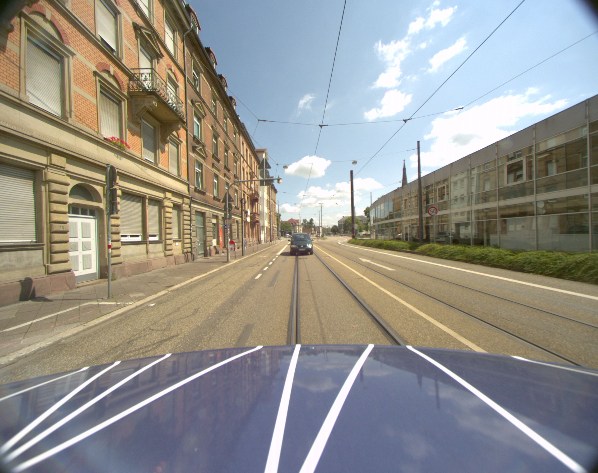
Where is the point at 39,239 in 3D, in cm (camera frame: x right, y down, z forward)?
(-697, 9, 577)

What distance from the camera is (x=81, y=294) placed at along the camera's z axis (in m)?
6.47

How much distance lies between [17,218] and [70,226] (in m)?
1.36

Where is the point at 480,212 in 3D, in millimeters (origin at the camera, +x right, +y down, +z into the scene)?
(13522, -1791, 16178)

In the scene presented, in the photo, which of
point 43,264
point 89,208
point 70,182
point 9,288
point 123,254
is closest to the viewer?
point 9,288

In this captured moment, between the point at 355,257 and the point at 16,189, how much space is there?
1470 centimetres

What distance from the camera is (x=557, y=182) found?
1078 cm

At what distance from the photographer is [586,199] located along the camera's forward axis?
391 inches

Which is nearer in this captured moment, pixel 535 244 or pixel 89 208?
pixel 89 208

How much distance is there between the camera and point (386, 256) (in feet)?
47.2

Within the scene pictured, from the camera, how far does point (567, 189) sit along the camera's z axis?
34.1 feet

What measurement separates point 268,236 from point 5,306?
4327 centimetres

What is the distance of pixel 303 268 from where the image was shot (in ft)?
35.2

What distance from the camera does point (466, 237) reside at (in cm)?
1996

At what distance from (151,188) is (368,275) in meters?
10.4

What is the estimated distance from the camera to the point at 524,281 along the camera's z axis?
6967 millimetres

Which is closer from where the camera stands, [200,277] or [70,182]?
[70,182]

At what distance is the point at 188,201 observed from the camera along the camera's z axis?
13.5 meters

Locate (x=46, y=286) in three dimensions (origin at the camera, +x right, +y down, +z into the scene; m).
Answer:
(-6.75, 1.33, 5.75)

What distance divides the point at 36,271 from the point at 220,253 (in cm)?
1302

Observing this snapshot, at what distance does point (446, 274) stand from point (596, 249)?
26.7 feet

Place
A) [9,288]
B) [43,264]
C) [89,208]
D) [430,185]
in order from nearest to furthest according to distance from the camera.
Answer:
1. [9,288]
2. [43,264]
3. [89,208]
4. [430,185]
